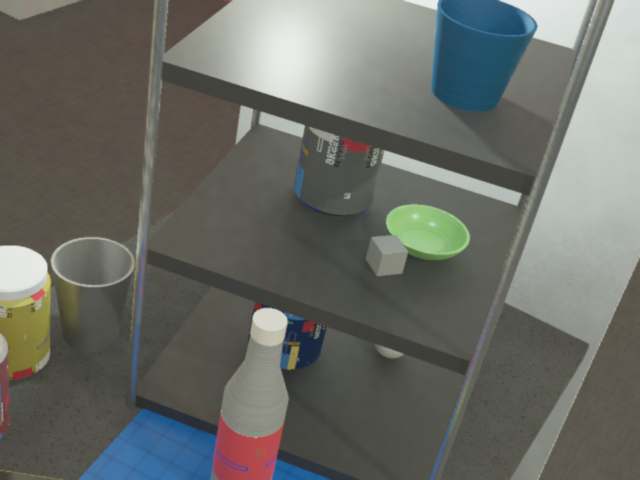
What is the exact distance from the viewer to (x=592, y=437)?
208.6 cm

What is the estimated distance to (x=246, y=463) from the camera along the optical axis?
0.88 metres

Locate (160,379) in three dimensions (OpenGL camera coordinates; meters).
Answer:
(-0.176, -0.154, -1.033)

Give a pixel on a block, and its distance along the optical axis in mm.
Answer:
(386, 255), 910 mm

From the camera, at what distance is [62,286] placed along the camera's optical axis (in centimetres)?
101.4

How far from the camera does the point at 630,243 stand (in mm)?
1151

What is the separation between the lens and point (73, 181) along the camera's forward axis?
8.375ft

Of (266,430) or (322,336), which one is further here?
(322,336)

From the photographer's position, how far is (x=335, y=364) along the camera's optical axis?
43.34 inches

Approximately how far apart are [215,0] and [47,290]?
2.95 meters

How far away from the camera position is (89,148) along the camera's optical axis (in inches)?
106.37

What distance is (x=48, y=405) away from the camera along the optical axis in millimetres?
999

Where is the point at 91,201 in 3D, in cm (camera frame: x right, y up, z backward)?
(-60.7, 10.2, -249.1)

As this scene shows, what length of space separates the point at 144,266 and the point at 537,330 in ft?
1.90

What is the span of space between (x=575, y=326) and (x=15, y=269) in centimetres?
71.3

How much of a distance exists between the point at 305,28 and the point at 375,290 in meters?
0.26

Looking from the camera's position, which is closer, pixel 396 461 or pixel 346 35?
pixel 346 35

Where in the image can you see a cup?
(476, 54)

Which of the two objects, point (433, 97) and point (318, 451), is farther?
point (318, 451)
